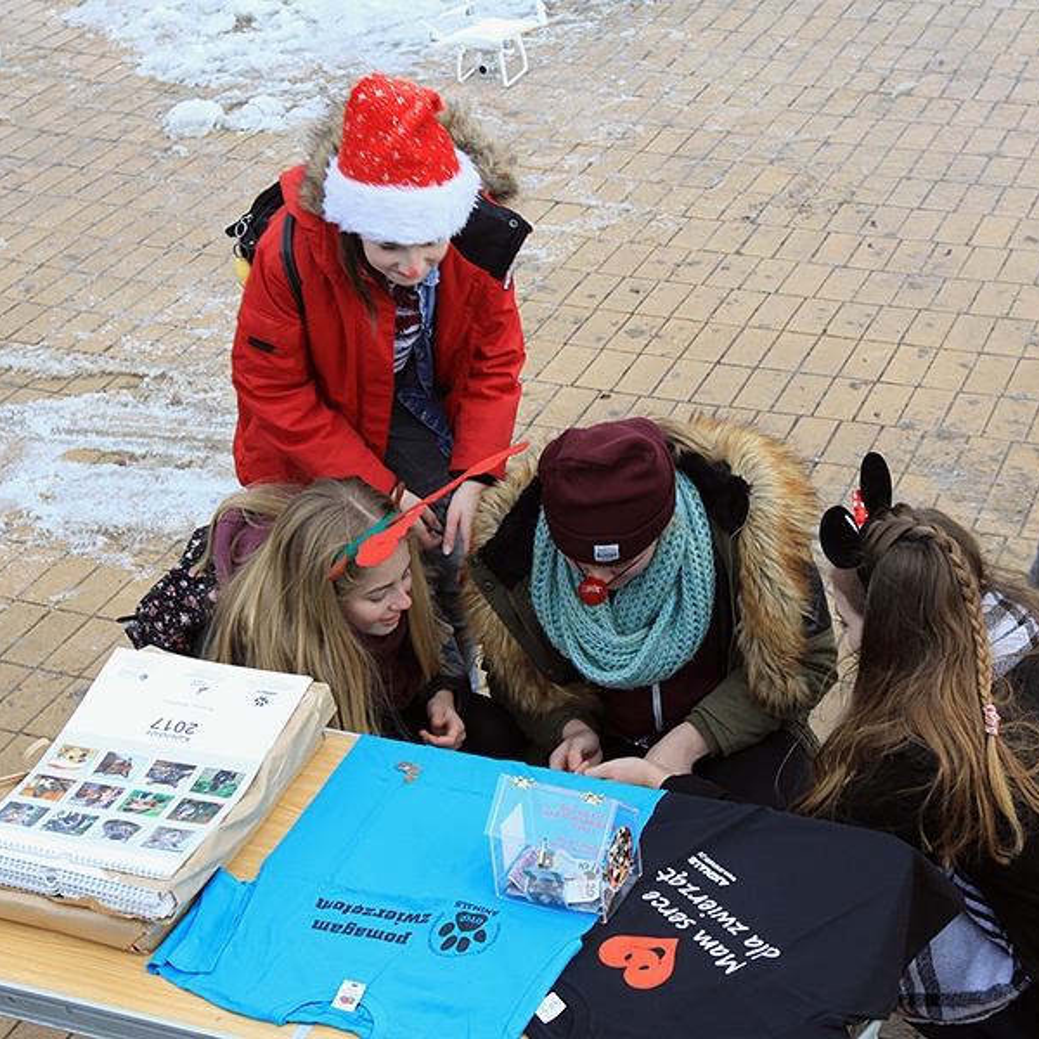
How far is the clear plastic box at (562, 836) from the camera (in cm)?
242.8
